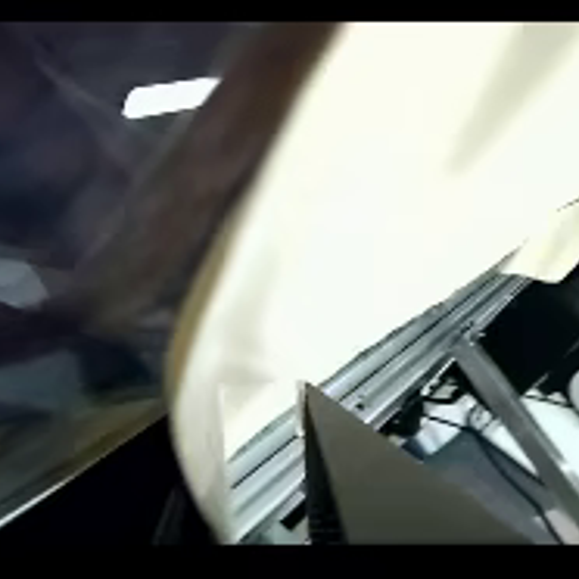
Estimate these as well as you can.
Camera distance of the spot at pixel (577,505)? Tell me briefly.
The range from the camera to the spot at pixel (577,505) is 53.3 centimetres.

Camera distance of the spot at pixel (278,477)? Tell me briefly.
The range from the camera to the spot at pixel (278,477) is 43.0 centimetres.

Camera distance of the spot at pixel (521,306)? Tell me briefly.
The range from the camera to the spot at pixel (521,306) is 73.1 centimetres.

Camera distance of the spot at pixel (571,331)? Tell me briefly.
The range from the camera to the spot at pixel (571,331) is 73.0 centimetres.

